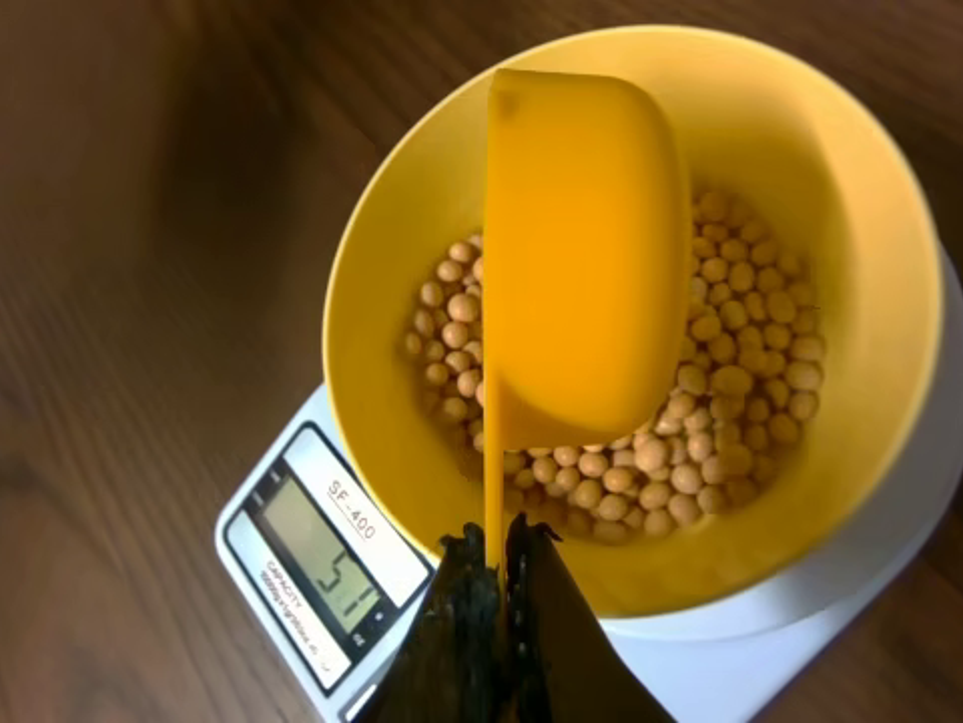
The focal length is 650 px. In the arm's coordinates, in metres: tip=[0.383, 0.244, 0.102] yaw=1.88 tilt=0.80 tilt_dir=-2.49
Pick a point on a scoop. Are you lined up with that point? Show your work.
Scoop: pixel (588, 183)
Where the gripper would land if it went straight down: (602, 585)
Offset right in the image ~ 0.020 m (measured in the arm's xy plane; from this camera angle, the point appears left of the landing spot)
Offset up in the image ~ 0.057 m
Image right, in the arm's axes = (cos(yaw), sin(yaw)) = (cos(1.88), sin(1.88)) = (-0.304, 0.953)
Image up, in the arm's axes = (-sin(yaw), cos(yaw)) = (-0.953, -0.304)
Move = offset right * image right + offset up * image up = 0.020 * (-0.304, 0.953) + 0.057 * (-0.953, -0.304) = (-0.060, 0.002) m
Goal = tip + move = (0.383, 0.244) + (-0.060, 0.002) = (0.323, 0.246) m
Length of the move = sqrt((-0.060)**2 + 0.002**2) = 0.060 m
Lined up (within 0.02 m)? 0.060 >= 0.02, so no
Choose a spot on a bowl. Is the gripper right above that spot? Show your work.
Bowl: pixel (783, 141)
Where the gripper would land if it went straight down: (602, 585)
Offset right in the image ~ 0.053 m
Offset up in the image ~ 0.085 m
Image right, in the arm's axes = (cos(yaw), sin(yaw)) = (cos(1.88), sin(1.88)) = (-0.304, 0.953)
Image up, in the arm's axes = (-sin(yaw), cos(yaw)) = (-0.953, -0.304)
Move = offset right * image right + offset up * image up = 0.053 * (-0.304, 0.953) + 0.085 * (-0.953, -0.304) = (-0.097, 0.025) m
Goal = tip + move = (0.383, 0.244) + (-0.097, 0.025) = (0.286, 0.269) m
Length of the move = sqrt((-0.097)**2 + 0.025**2) = 0.100 m
Lined up (within 0.02 m)? 0.100 >= 0.02, so no
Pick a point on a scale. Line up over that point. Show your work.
Scale: pixel (324, 565)
Where the gripper would land if it went straight down: (602, 585)
Offset right in the image ~ -0.086 m
Offset up in the image ~ 0.004 m
Image right, in the arm's axes = (cos(yaw), sin(yaw)) = (cos(1.88), sin(1.88)) = (-0.304, 0.953)
Image up, in the arm's axes = (-sin(yaw), cos(yaw)) = (-0.953, -0.304)
Move = offset right * image right + offset up * image up = -0.086 * (-0.304, 0.953) + 0.004 * (-0.953, -0.304) = (0.022, -0.083) m
Goal = tip + move = (0.383, 0.244) + (0.022, -0.083) = (0.405, 0.161) m
Length of the move = sqrt(0.022**2 + (-0.083)**2) = 0.086 m
Already lined up (within 0.02 m)? 0.086 >= 0.02, so no
